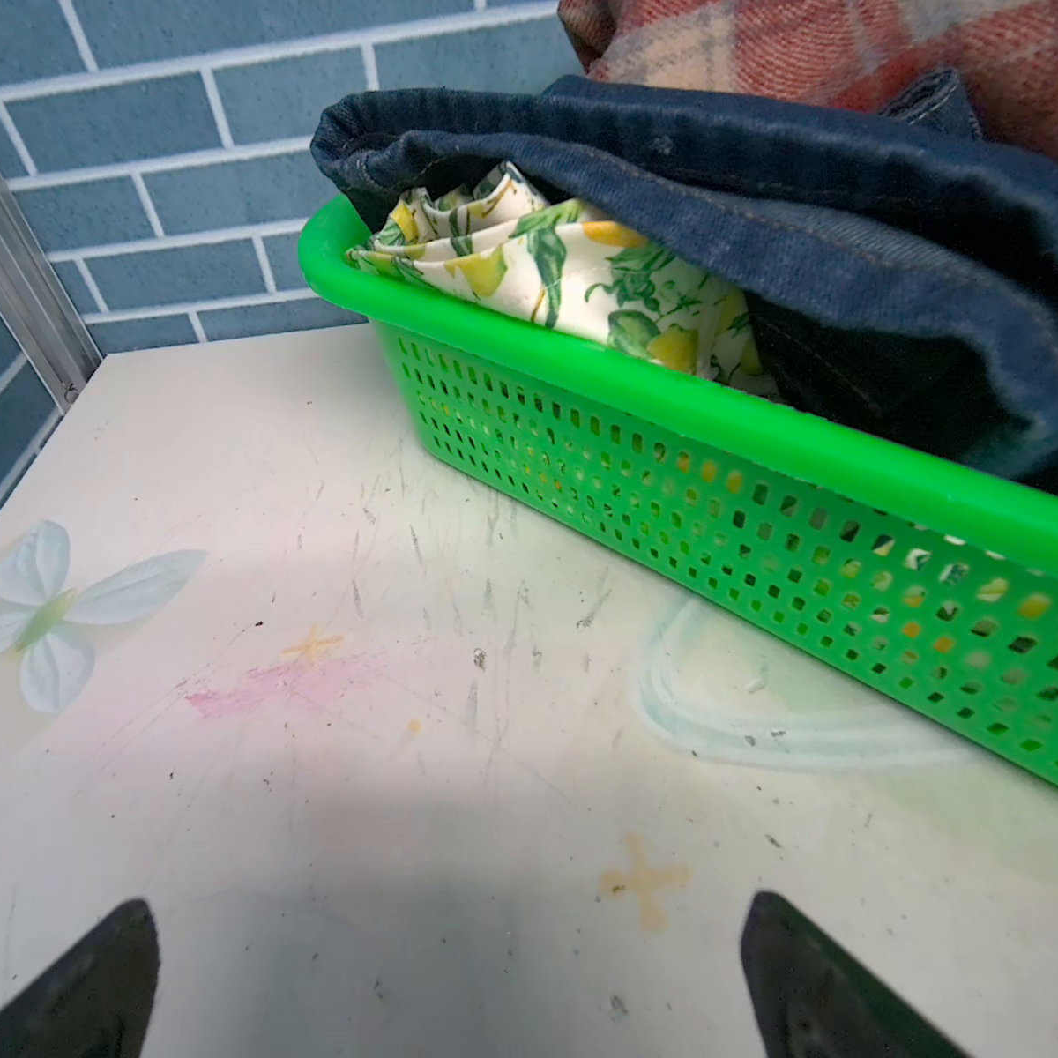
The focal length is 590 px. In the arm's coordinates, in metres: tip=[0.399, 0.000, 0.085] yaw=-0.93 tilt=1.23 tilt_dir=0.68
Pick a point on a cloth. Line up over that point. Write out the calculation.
Cloth: pixel (564, 270)
Where the gripper would land: (470, 1016)
Error right in the picture ~ 0.036 m
Error up in the picture ~ 0.130 m
Picture right, in the arm's axes = (cos(yaw), sin(yaw)) = (cos(-0.93), sin(-0.93)) = (0.598, -0.802)
Picture up, in the arm's axes = (-sin(yaw), cos(yaw)) = (0.802, 0.598)
Move = error right * picture right + error up * picture up = 0.036 * (0.598, -0.802) + 0.130 * (0.802, 0.598) = (0.126, 0.049) m
Target = tip + move = (0.399, 0.000) + (0.126, 0.049) = (0.525, 0.049) m
Length of the move = sqrt(0.126**2 + 0.049**2) = 0.135 m
Lined up to begin with (within 0.02 m)? 0.135 >= 0.02, so no
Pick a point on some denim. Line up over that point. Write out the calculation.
Denim: pixel (993, 310)
Where the gripper would land: (470, 1016)
Error right in the picture ~ 0.105 m
Error up in the picture ~ 0.077 m
Picture right, in the arm's axes = (cos(yaw), sin(yaw)) = (cos(-0.93), sin(-0.93)) = (0.598, -0.802)
Picture up, in the arm's axes = (-sin(yaw), cos(yaw)) = (0.802, 0.598)
Move = error right * picture right + error up * picture up = 0.105 * (0.598, -0.802) + 0.077 * (0.802, 0.598) = (0.125, -0.038) m
Target = tip + move = (0.399, 0.000) + (0.125, -0.038) = (0.524, -0.038) m
Length of the move = sqrt(0.125**2 + (-0.038)**2) = 0.131 m
Lined up to begin with (within 0.02 m)? 0.131 >= 0.02, so no
